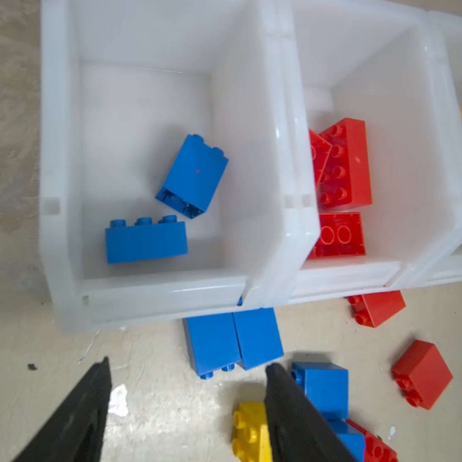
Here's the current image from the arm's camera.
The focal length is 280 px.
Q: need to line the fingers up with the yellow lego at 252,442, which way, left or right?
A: That's right.
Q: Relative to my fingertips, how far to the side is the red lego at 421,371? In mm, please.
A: For the red lego at 421,371: 189 mm right.
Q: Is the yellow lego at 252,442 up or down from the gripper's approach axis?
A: In the end effector's frame, the vertical direction toward the yellow lego at 252,442 is down.
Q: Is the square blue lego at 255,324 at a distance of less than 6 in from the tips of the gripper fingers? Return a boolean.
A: True
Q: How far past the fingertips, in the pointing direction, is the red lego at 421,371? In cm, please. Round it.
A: 9 cm in the pointing direction.
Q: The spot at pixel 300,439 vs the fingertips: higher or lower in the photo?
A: The spot at pixel 300,439 is lower in the photo.
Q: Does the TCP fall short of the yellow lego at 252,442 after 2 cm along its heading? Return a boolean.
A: True
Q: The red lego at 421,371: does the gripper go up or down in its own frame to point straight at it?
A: To aim directly at the red lego at 421,371, the end effector must shift, in its own frame, down.
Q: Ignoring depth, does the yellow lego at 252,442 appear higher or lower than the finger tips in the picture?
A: The yellow lego at 252,442 is lower in the picture.
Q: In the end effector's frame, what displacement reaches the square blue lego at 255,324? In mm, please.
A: Go 46 mm right, 62 mm down and 84 mm forward.
